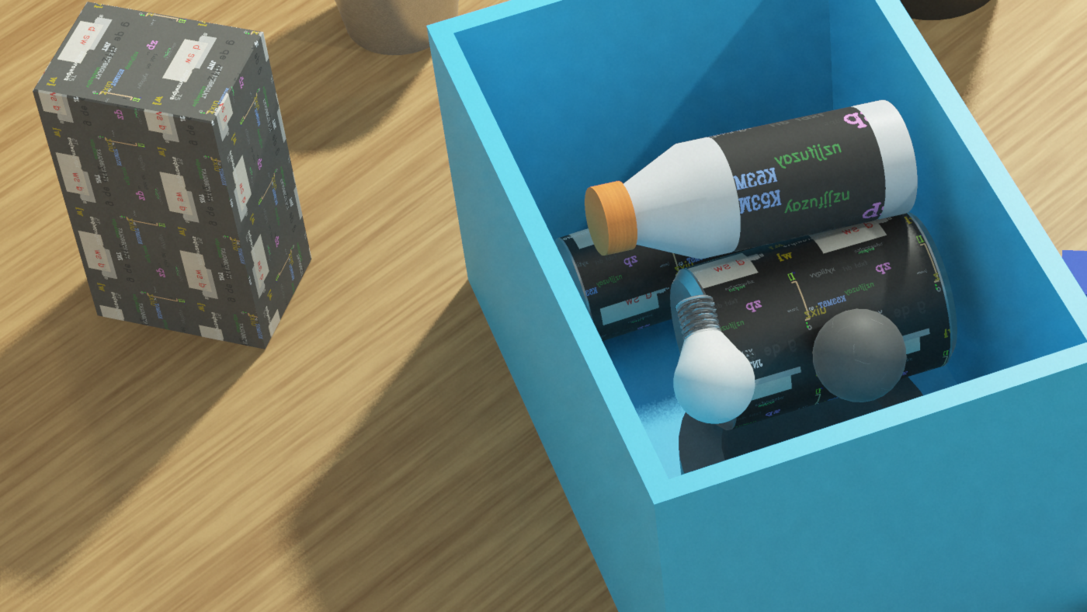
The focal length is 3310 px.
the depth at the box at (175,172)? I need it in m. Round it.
The depth is 1.5 m.

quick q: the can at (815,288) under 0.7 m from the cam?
no

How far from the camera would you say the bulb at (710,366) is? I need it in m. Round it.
Roughly 1.4 m from the viewpoint.

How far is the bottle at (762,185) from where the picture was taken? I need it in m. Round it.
1.4 m.

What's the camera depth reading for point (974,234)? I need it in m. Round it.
Somewhere near 1.4 m.

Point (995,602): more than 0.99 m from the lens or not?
yes

